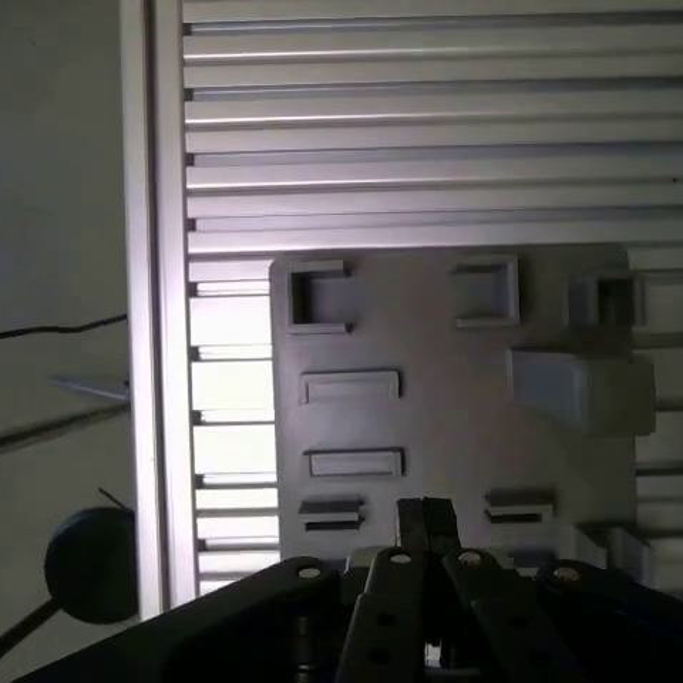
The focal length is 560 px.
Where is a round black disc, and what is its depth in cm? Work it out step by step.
Position in the image: (90, 558)
Opposite edges: (91, 508), (91, 622)
Span in pixels = 622 - 508 = 114 px
Actual span ≈ 22.8 cm
Distance from the camera = focal length * actual span / span in pixels = 560 * 22.8 / 114 = 112.0 cm
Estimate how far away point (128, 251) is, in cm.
34.3
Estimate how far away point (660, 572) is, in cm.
34.6
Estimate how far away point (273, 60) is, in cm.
34.1
